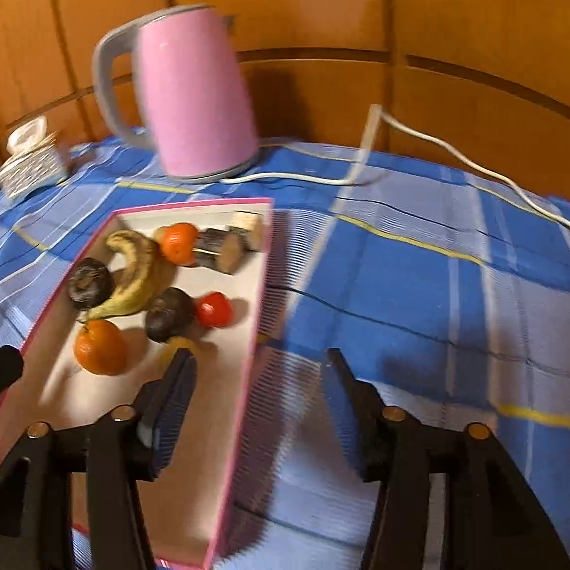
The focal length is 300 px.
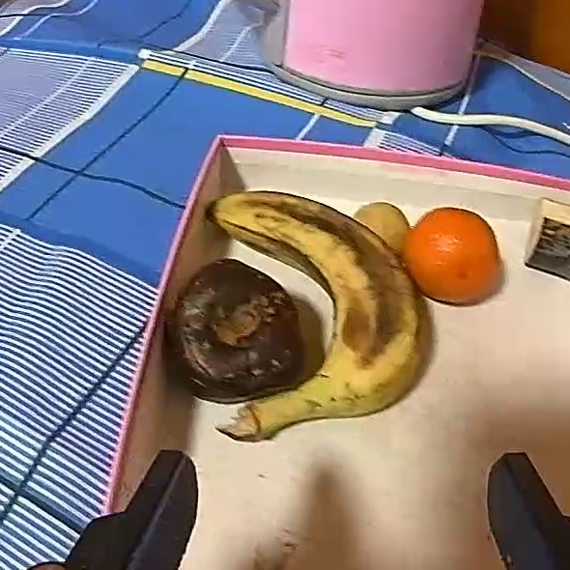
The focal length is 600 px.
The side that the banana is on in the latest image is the right.
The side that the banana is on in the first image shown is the left.
